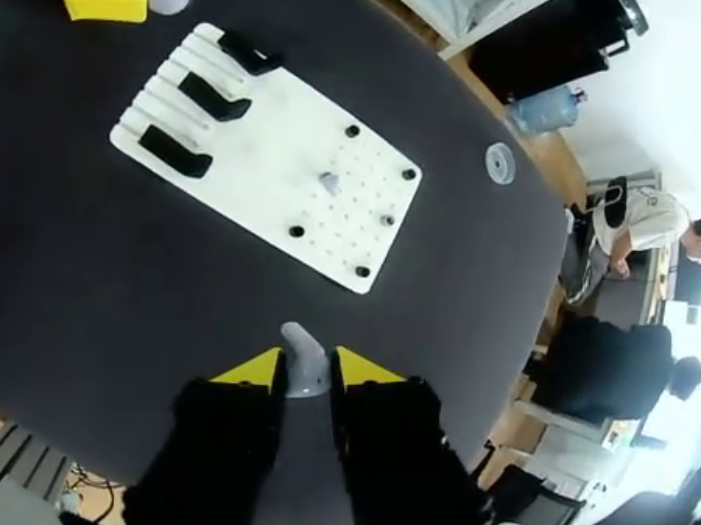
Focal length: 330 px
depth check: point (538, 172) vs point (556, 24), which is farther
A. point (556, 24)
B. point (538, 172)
A
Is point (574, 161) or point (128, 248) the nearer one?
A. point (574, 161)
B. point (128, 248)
B
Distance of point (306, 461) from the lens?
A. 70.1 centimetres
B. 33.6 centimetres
B
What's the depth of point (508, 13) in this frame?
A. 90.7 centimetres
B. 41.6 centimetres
A
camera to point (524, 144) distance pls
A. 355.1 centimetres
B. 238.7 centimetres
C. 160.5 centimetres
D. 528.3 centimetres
C
